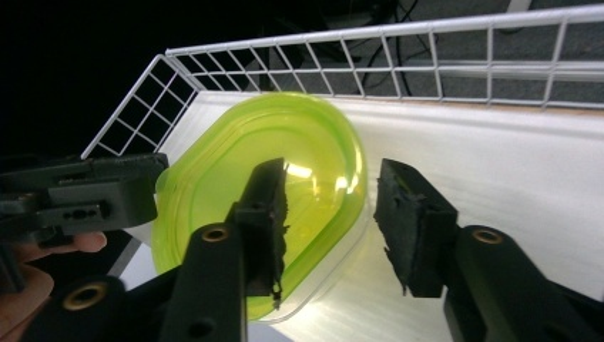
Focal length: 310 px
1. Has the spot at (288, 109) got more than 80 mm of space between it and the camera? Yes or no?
Yes
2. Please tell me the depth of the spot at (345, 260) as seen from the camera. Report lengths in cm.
16.4 cm
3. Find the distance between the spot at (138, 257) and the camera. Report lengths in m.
0.532 m
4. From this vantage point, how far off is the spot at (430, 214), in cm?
7.0 cm
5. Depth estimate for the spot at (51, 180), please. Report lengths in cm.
17.0 cm
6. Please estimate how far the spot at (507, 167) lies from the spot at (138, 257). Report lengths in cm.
56.0 cm
